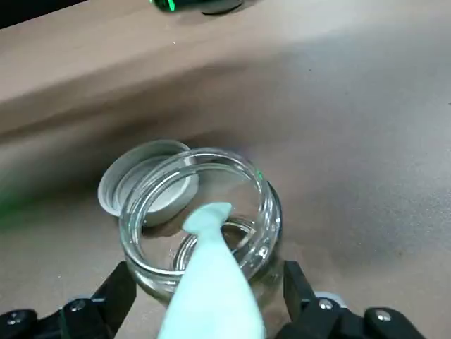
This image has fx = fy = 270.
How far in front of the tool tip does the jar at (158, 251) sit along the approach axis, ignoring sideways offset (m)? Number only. 0.042
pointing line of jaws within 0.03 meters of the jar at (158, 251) no
